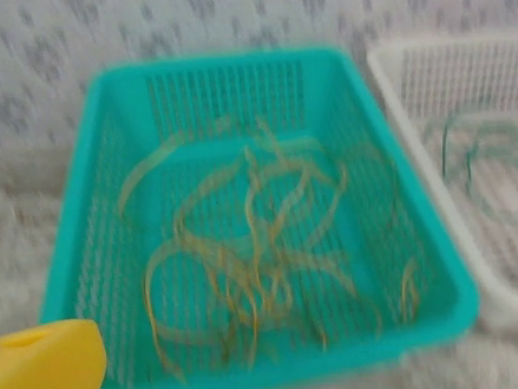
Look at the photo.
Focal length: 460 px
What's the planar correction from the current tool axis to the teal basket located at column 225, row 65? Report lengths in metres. Left by 0.112 metres, down by 0.038 metres.
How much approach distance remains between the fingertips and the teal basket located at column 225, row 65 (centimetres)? 42.1 centimetres.
